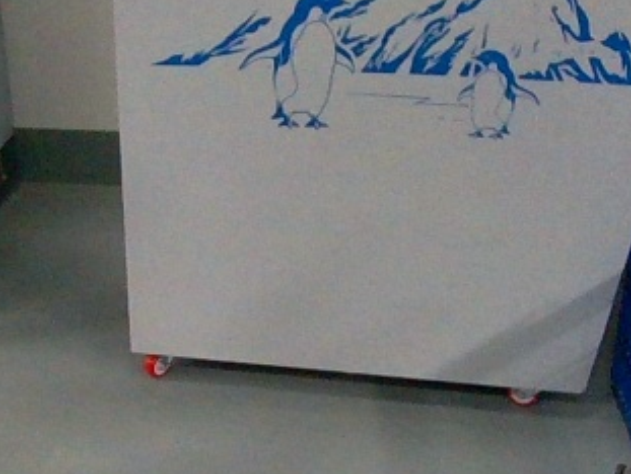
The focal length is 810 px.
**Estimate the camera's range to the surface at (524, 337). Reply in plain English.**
The z-distance from the camera to the surface at (524, 337) is 35.3 in.

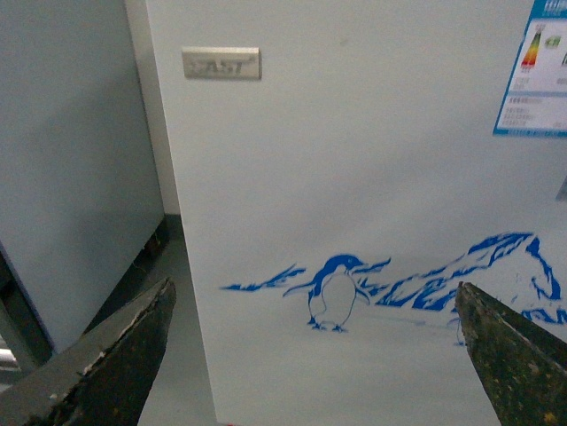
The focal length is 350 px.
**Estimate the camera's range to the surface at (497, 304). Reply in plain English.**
The z-distance from the camera to the surface at (497, 304) is 3.5 in.

